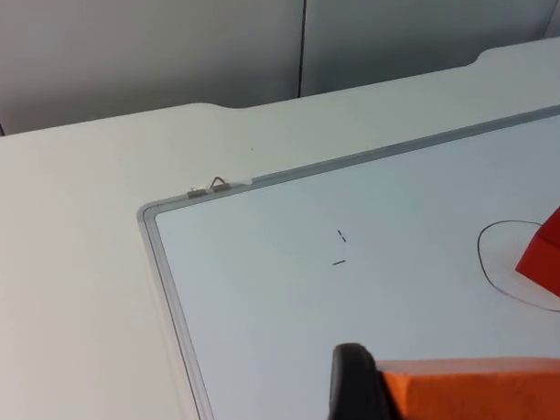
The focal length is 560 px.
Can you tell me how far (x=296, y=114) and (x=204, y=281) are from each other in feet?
0.94

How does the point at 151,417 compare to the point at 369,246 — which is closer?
the point at 151,417

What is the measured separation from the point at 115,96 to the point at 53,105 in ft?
0.25

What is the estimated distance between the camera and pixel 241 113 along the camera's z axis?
707 millimetres

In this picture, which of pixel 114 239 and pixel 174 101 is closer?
pixel 114 239

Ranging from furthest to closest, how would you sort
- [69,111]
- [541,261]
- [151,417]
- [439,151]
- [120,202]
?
[69,111]
[439,151]
[120,202]
[541,261]
[151,417]

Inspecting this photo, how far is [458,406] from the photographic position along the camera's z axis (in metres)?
0.10

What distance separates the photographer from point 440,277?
1.688 feet

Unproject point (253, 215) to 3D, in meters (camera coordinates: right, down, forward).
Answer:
(-0.027, 0.006, 0.569)

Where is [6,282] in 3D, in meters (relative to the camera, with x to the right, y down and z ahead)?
(-0.247, 0.065, 0.510)

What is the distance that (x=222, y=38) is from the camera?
72.0 centimetres

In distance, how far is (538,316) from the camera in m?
0.49

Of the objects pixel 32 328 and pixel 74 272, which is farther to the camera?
pixel 74 272

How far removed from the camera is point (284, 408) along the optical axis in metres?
0.42

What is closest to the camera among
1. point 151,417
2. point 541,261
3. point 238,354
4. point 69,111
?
point 151,417

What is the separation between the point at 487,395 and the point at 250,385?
360 millimetres

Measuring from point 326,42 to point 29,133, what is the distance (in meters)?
0.39

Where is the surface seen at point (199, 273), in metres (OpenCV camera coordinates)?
(-0.075, 0.058, 0.516)

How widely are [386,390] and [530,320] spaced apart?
43.6 cm

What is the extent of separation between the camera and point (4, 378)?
443 millimetres

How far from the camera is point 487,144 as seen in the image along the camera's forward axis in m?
0.66

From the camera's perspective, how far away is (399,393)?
0.10 meters

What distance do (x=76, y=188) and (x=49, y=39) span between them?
7.54 inches
